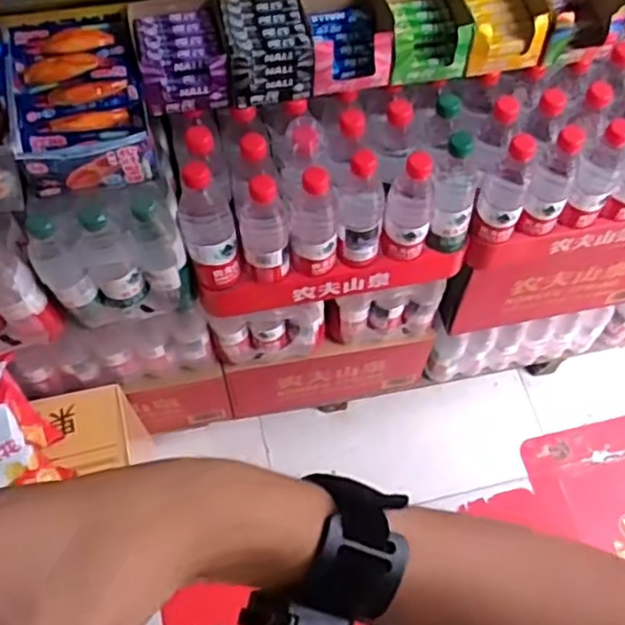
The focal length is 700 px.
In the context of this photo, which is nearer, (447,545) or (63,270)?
(447,545)

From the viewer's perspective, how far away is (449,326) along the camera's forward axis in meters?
1.266

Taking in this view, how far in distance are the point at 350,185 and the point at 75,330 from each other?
0.469 meters

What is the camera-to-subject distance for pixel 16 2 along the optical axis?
90.3cm

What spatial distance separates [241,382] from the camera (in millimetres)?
1295

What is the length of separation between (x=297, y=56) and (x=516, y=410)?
3.314 ft

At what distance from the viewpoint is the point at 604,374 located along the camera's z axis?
5.219 feet

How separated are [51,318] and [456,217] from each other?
0.579m

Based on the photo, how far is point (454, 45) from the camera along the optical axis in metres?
0.903

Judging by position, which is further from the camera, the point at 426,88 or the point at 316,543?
the point at 426,88

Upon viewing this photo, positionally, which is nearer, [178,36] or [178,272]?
[178,36]

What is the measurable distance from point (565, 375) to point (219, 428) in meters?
0.792

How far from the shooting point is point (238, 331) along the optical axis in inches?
45.88

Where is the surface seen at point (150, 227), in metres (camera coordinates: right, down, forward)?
(-0.199, -0.104, 0.872)

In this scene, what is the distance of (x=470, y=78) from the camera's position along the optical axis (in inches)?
37.46

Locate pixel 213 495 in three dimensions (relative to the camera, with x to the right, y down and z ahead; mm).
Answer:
(-35, 65, 246)

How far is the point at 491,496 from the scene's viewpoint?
57.01 inches

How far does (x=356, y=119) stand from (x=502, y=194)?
23.0 cm

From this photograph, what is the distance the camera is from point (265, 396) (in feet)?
4.452

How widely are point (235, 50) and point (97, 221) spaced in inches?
10.25

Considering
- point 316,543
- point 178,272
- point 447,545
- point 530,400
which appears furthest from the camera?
point 530,400

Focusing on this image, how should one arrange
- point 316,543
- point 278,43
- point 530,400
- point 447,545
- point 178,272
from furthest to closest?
point 530,400 → point 178,272 → point 278,43 → point 447,545 → point 316,543

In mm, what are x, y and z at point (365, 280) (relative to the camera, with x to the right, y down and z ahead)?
(79, -48, 1035)
